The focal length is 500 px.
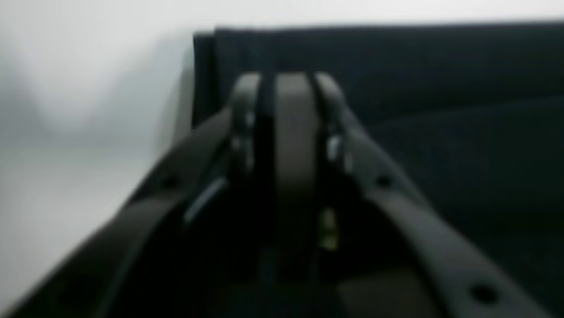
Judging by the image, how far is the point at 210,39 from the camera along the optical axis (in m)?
0.217

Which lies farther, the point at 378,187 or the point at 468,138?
the point at 468,138

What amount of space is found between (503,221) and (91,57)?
0.189 meters

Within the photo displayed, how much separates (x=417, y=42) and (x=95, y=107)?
145 mm

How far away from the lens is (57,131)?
220 mm

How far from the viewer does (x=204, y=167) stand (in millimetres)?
91

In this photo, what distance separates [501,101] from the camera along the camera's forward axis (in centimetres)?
20.5

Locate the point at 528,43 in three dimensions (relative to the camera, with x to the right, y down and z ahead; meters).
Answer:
(0.106, -0.050, 0.209)

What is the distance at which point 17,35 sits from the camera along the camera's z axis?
0.220 metres

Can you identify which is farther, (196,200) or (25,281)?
(25,281)

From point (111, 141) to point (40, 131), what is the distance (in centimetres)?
3.2

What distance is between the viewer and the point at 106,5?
0.721ft

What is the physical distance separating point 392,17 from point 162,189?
0.541ft

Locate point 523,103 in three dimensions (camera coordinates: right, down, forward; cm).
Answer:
(10.1, -2.3, 20.5)

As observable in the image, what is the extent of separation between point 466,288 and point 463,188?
14.5cm

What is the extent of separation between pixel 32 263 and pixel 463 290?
20.6 centimetres

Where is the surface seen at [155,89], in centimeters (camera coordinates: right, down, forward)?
(-5.7, -3.1, 21.9)

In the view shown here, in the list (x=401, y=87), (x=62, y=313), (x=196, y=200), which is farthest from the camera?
(x=401, y=87)

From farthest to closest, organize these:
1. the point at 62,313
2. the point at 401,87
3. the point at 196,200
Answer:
the point at 401,87, the point at 196,200, the point at 62,313

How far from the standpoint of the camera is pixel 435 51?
20.8 centimetres

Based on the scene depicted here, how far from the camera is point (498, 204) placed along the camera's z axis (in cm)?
20.1

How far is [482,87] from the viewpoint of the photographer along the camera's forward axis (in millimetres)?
205
